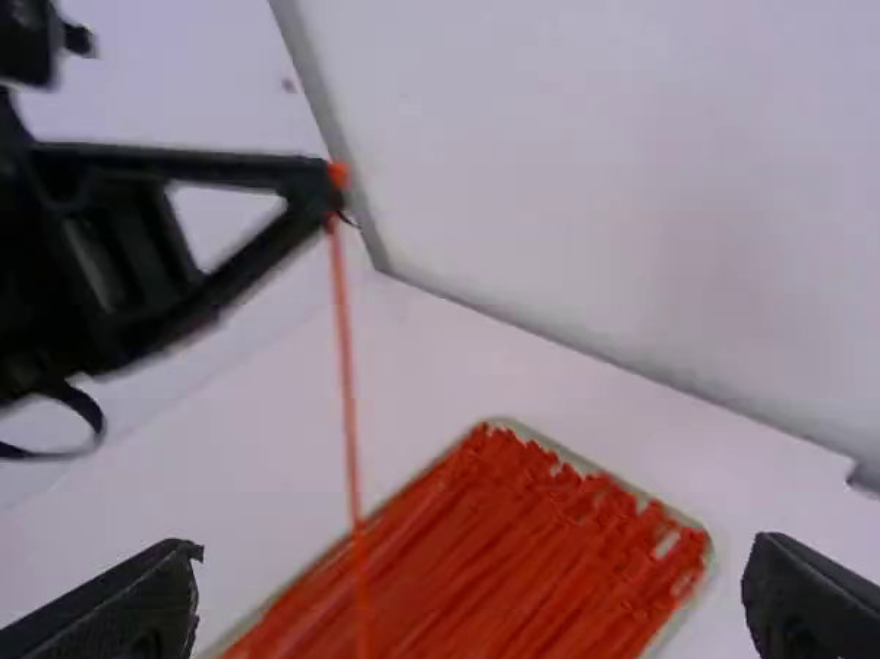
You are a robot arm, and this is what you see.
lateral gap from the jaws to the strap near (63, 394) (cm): 11.8 left
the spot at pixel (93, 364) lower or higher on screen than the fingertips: higher
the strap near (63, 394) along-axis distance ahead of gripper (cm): 7.2
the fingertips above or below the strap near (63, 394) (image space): below
